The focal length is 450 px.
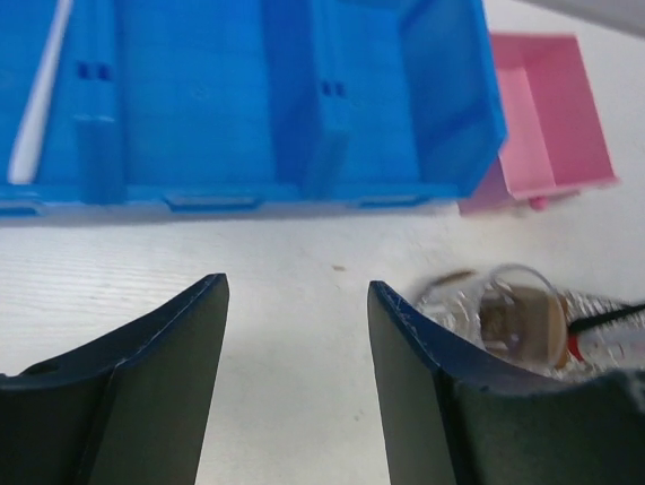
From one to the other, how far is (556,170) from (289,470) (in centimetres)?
43.2

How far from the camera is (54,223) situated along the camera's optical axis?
0.329m

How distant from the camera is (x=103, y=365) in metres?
0.075

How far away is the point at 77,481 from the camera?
0.207 feet

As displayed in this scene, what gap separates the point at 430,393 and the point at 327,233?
341 mm

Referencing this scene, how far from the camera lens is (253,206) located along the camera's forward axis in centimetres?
34.8

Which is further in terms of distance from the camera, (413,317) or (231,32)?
(231,32)

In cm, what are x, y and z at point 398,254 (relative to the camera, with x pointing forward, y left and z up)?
(43.4, -7.3, -1.2)

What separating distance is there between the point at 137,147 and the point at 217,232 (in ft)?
0.311

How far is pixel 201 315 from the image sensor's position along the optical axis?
119 mm

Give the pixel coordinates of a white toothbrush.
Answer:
[42,74]

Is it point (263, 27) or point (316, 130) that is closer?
point (316, 130)

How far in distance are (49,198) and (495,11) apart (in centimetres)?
53.3

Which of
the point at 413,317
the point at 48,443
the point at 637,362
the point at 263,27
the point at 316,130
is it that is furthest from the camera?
the point at 263,27

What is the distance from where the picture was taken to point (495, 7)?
0.543 meters

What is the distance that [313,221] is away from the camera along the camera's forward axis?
0.407 meters

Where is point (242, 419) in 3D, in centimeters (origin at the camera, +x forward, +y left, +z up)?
(35.5, 6.5, -14.2)

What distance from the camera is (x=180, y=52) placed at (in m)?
0.384
